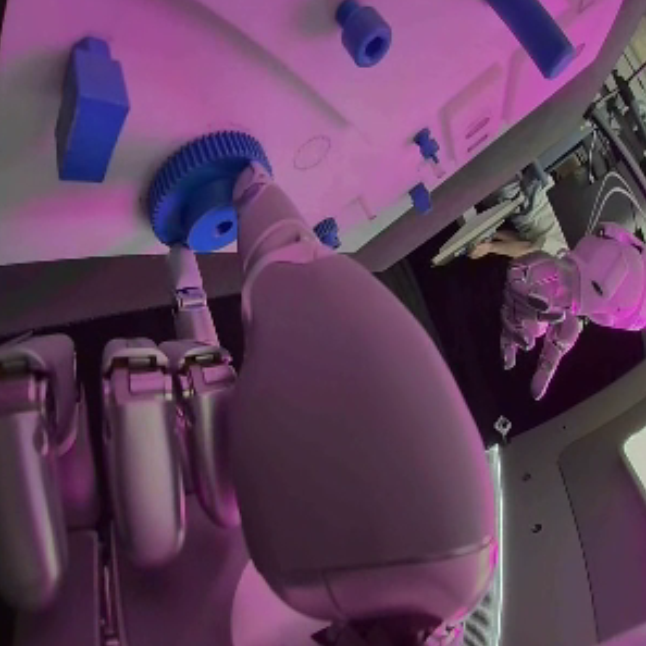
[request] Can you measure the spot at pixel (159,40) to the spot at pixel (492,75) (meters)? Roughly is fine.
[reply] 0.20 m.
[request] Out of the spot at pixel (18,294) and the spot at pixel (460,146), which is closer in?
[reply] The spot at pixel (18,294).
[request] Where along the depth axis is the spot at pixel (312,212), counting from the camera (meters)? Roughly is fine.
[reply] 0.22 m.
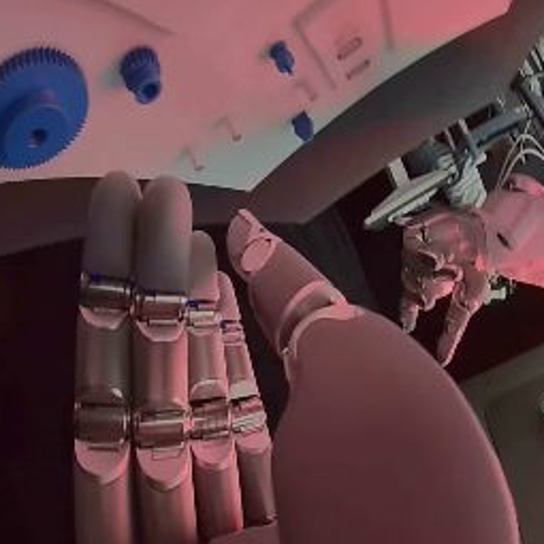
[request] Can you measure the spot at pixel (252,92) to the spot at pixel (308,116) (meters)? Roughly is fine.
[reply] 0.09 m.
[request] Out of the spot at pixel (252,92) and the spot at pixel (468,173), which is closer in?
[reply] The spot at pixel (252,92).
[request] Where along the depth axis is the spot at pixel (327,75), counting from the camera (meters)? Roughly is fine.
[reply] 0.25 m.
